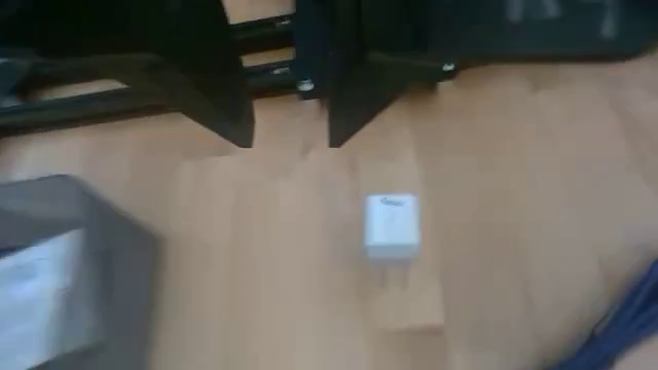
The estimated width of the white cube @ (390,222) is 34 mm.
